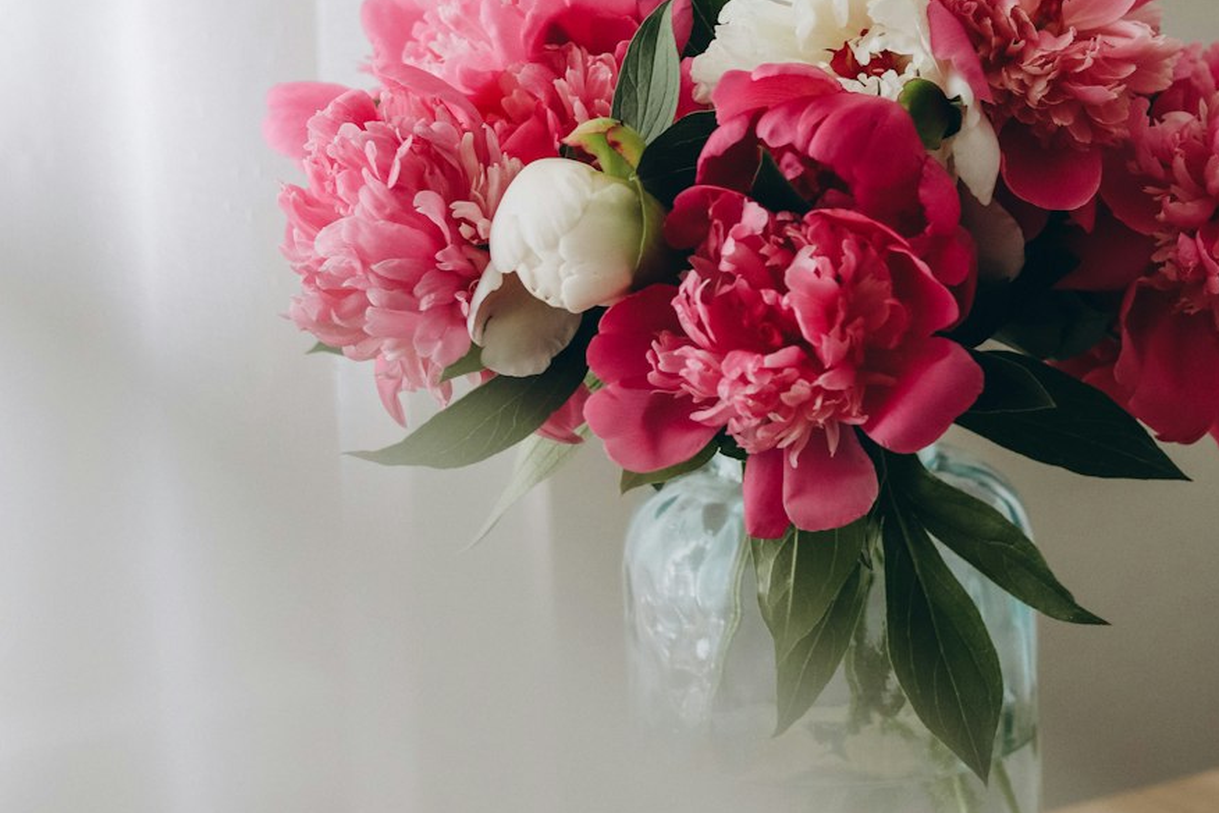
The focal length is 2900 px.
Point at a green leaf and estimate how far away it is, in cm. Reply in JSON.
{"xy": [939, 645], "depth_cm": 90.7}
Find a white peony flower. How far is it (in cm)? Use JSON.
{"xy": [853, 34], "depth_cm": 88.1}
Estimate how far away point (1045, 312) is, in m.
0.933
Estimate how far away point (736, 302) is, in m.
0.838
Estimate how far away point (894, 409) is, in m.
0.834
